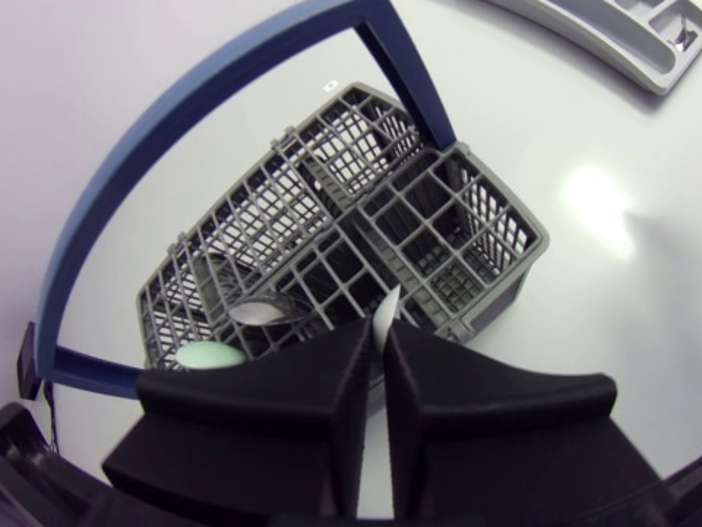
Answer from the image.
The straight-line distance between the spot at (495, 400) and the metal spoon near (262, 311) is 121 millimetres.
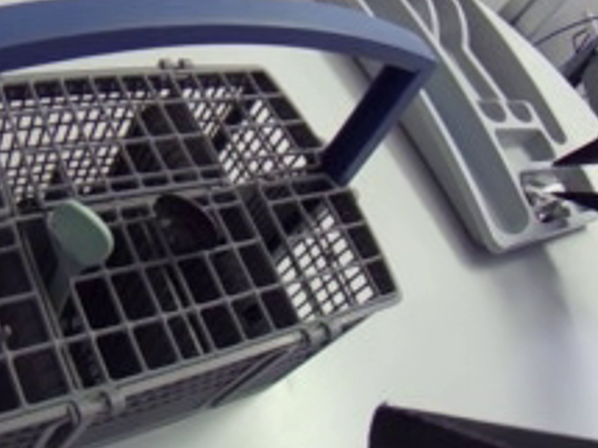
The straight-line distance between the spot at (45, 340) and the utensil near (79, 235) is 38 millimetres.
